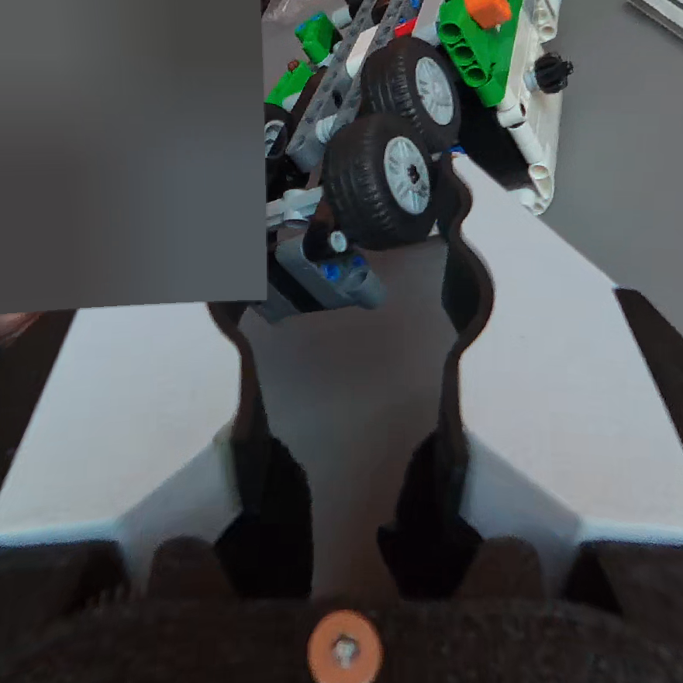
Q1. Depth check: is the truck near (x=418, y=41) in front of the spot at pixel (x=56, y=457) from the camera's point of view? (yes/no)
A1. no

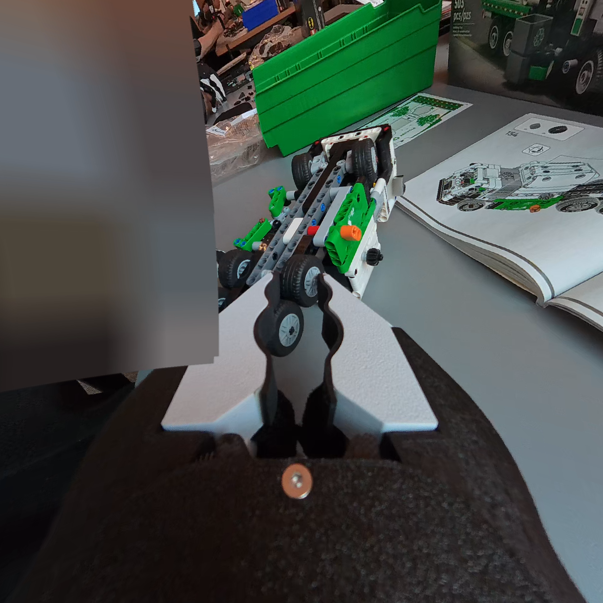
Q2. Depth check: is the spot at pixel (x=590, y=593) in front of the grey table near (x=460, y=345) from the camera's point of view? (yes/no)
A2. yes

